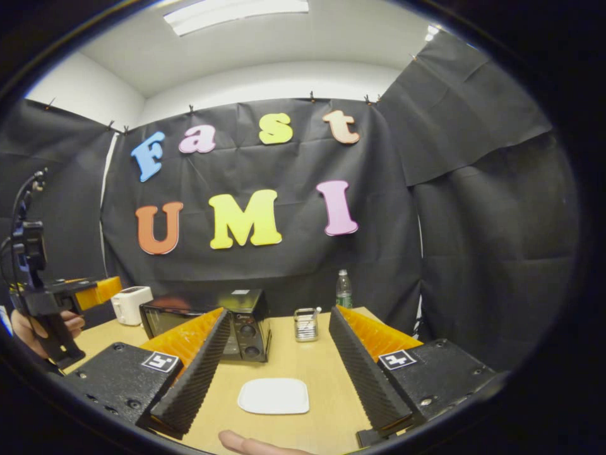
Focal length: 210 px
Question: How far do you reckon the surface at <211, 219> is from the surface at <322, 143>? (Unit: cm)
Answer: around 78.2 cm

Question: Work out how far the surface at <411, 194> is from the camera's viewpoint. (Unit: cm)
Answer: around 100.2 cm

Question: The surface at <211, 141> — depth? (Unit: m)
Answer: around 1.042 m

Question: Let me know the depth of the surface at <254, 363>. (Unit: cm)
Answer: around 42.6 cm

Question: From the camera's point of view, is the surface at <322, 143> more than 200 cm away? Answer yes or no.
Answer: no

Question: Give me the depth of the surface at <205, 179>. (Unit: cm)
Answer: around 100.7 cm

